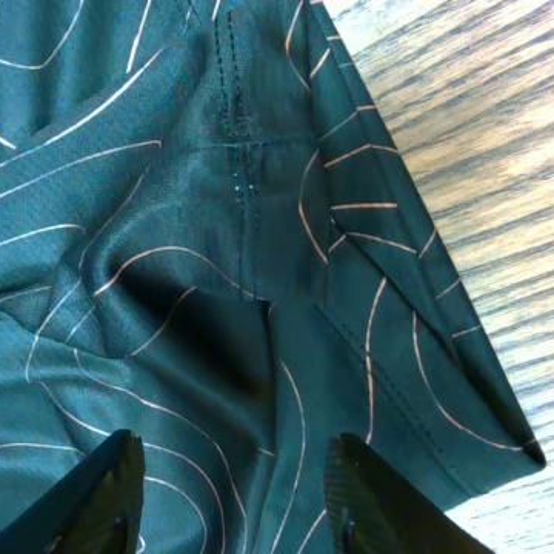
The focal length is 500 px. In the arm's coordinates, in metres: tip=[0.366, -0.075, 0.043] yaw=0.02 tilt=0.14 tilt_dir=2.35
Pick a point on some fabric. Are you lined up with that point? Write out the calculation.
Fabric: at (91, 237)
Going straight down, the gripper lands at: (248, 351)
Offset right in the picture: about -0.041 m
Offset up in the picture: about 0.031 m
Picture right, in the arm's axes = (cos(yaw), sin(yaw)) = (cos(0.02), sin(0.02)) = (1.000, 0.020)
Picture up, in the arm's axes = (-sin(yaw), cos(yaw)) = (-0.020, 1.000)
Move = offset right * picture right + offset up * picture up = -0.041 * (1.000, 0.020) + 0.031 * (-0.020, 1.000) = (-0.042, 0.030) m
Target = tip + move = (0.366, -0.075) + (-0.042, 0.030) = (0.324, -0.045) m
Length of the move = sqrt((-0.042)^2 + 0.030^2) = 0.052 m
Lined up (within 0.02 m)? 0.052 >= 0.02, so no
